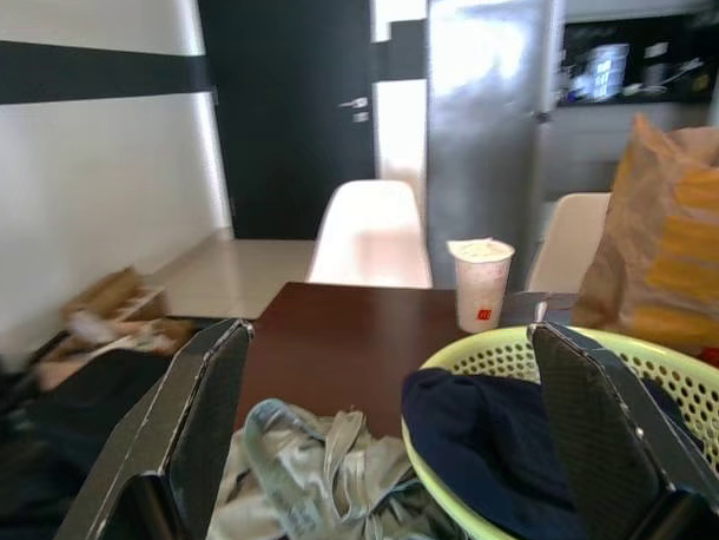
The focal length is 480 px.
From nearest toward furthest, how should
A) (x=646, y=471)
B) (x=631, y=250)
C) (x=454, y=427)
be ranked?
1. (x=646, y=471)
2. (x=454, y=427)
3. (x=631, y=250)

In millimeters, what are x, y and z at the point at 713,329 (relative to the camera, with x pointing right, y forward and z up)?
(354, 476, -60)

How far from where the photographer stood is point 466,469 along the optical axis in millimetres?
327

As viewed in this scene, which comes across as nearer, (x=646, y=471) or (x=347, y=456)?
(x=646, y=471)

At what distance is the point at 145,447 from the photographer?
2.72 inches

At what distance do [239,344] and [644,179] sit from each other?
1.713 feet

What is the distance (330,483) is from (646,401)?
38.4 cm

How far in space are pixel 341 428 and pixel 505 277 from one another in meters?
0.328

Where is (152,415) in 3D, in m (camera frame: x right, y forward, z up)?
(-0.032, 0.075, -0.023)

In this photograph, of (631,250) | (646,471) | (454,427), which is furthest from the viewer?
(631,250)

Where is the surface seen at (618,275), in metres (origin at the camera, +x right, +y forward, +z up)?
(0.285, 0.525, -0.006)

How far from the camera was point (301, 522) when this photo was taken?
1.289ft

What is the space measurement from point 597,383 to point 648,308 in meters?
0.485

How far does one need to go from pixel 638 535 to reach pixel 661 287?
483 millimetres

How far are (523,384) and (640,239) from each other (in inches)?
7.52

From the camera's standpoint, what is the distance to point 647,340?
20.06 inches

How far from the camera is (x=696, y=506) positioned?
0.064 meters

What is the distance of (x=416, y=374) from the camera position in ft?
1.420

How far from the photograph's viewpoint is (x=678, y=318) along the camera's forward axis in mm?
484

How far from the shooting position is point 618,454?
0.075m

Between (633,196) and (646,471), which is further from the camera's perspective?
(633,196)

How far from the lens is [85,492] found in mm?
65
